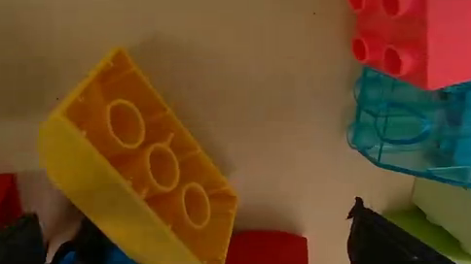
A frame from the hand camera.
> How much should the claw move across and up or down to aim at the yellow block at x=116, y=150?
2.0 cm left, then 1.8 cm up
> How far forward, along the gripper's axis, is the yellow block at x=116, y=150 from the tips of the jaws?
Around 0.8 cm
